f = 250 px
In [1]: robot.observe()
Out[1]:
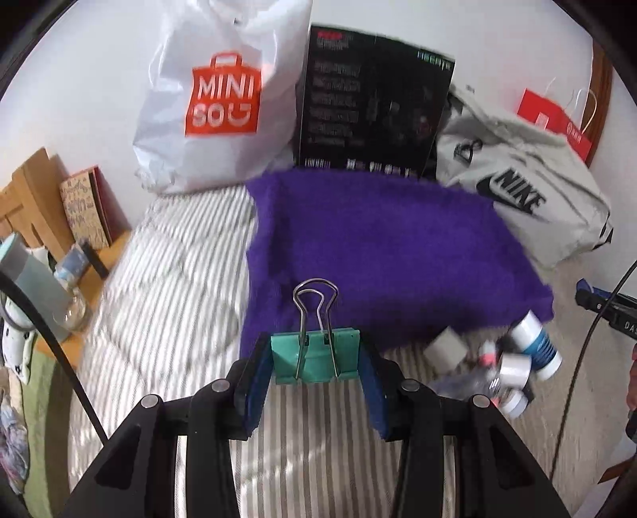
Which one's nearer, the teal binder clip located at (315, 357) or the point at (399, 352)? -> the teal binder clip located at (315, 357)
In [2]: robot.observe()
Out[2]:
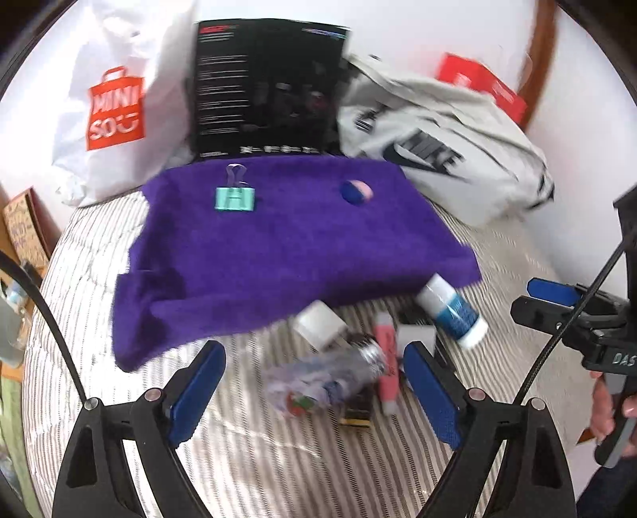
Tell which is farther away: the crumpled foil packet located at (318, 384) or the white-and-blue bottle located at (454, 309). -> the white-and-blue bottle
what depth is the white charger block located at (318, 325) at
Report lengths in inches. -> 7.0 in
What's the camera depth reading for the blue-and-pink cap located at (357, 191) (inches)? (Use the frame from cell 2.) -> 11.7 in
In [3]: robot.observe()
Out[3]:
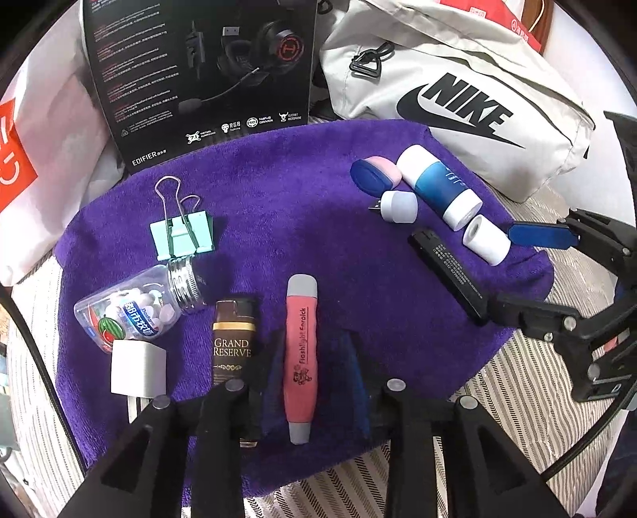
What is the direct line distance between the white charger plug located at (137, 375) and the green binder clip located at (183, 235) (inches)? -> 3.5 in
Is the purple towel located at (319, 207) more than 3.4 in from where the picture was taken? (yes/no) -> yes
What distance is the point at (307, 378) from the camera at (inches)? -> 4.2 in
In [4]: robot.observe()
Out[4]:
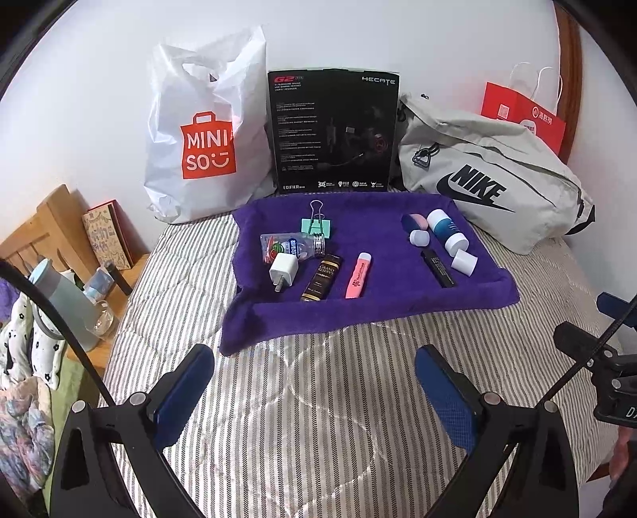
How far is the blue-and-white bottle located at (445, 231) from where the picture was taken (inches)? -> 12.4 in
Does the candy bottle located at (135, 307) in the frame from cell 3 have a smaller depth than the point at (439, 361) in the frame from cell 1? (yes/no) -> yes
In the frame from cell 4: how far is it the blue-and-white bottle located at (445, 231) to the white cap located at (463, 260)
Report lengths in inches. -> 2.2 in
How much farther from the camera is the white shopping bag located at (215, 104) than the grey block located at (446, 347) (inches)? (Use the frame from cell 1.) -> 1.4 in
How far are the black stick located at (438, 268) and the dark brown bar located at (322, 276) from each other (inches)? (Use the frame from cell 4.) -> 6.0 in
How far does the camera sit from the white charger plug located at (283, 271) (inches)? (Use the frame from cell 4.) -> 10.9 in
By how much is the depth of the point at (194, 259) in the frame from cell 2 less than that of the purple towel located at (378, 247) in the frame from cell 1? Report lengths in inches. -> 1.6 in
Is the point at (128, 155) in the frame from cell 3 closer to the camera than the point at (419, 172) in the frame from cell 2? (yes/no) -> yes
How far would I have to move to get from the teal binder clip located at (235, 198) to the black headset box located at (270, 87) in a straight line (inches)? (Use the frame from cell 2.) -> 7.0 in
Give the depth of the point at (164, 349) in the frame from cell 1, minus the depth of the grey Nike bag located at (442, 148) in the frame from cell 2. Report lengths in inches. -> -4.5 in
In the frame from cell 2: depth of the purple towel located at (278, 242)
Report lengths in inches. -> 9.7 in
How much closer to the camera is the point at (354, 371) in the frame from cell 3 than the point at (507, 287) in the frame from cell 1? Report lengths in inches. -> 6.1 in
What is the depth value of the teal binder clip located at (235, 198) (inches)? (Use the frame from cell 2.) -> 10.2 in
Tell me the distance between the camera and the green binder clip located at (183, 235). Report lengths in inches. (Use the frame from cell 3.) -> 5.5 in
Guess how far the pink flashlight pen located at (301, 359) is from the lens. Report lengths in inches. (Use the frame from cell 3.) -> 4.4 in
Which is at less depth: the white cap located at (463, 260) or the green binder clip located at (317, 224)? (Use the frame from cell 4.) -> the white cap
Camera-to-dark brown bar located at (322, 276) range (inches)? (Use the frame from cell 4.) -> 11.4 in
